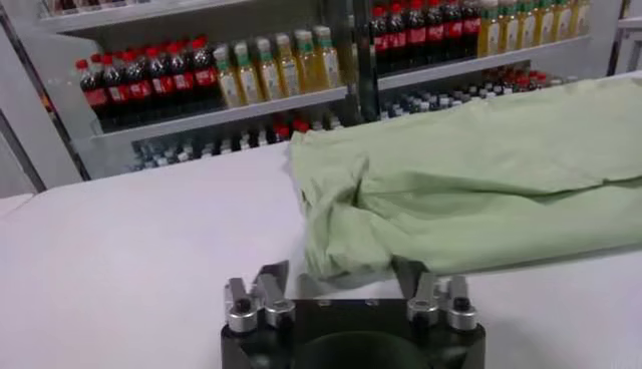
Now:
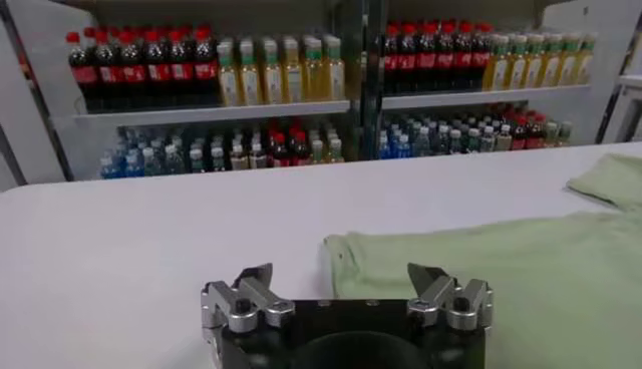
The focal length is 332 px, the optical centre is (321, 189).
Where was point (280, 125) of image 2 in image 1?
[284, 121]
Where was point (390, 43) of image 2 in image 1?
[379, 24]
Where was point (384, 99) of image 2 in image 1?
[380, 80]
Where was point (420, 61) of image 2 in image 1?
[411, 37]
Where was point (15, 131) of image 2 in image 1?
[43, 163]
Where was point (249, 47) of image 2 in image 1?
[243, 48]
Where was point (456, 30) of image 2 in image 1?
[443, 2]
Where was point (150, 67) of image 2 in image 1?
[154, 81]
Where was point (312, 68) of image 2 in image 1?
[306, 60]
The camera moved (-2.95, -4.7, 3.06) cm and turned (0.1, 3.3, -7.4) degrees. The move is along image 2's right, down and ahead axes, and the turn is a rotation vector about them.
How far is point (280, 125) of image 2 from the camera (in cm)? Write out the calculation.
In image 1: (284, 121)
Lens distortion: small
Without the rotation = (284, 121) rotated by (-0.1, -3.3, 7.4) degrees = (274, 116)
Disparity in y = 116 - 125 = -9 px, too small to triangulate
Estimated depth: about 130.8 cm
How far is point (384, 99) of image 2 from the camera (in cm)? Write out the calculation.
In image 1: (380, 80)
Lens distortion: small
Without the rotation = (380, 80) rotated by (-0.1, -3.3, 7.4) degrees = (374, 89)
Disparity in x = 374 - 384 = -10 px
Pixels from centre = 374 - 321 = 53 px
Depth = (focal length * move right - pixels from centre * move ahead) / disparity = (332 * (-2.95) - 53 * 3.06) / (-10) = (-979.4 - 162.18) / (-10) = -1141.58 / (-10) = 114.2 cm
